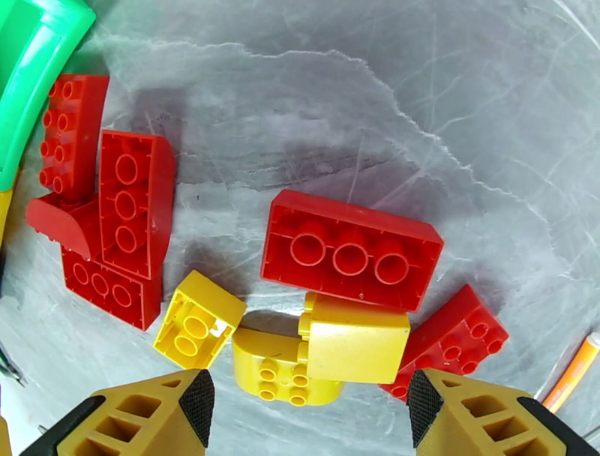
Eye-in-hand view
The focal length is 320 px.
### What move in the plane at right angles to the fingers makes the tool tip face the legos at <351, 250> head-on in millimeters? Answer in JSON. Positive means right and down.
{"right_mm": 14, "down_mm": -24}

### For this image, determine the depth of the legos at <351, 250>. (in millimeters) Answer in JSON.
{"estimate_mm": 118}

